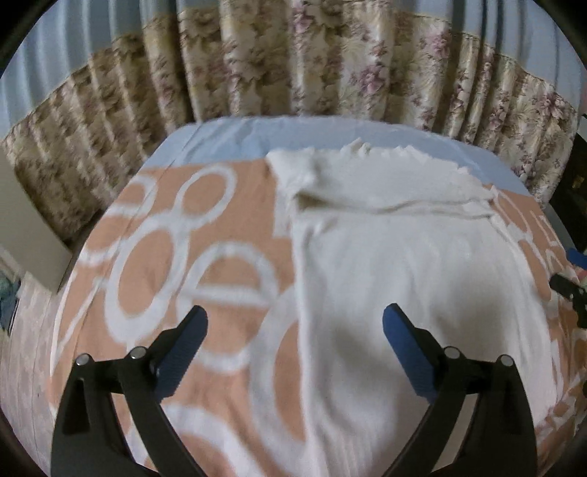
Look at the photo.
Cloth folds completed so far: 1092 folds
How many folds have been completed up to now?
1092 folds
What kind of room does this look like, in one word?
Bedroom
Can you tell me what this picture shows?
A robot's dark gripper fingers hover over a bed with an orange and white patterned cover and a white cloth spread on top, with floral curtains behind it.
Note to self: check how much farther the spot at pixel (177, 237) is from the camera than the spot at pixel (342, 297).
approx. 58 mm
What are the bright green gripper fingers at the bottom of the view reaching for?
The gripper fingers are black, not green, and they don't seem to be holding anything.
